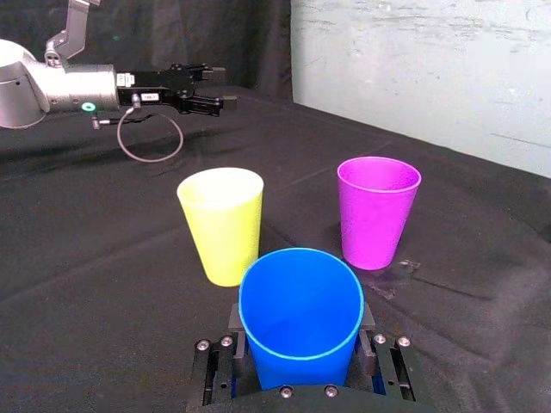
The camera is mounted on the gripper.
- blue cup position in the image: column 300, row 319
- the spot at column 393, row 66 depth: 83.4 centimetres.
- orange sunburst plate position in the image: Can't see any orange sunburst plate.
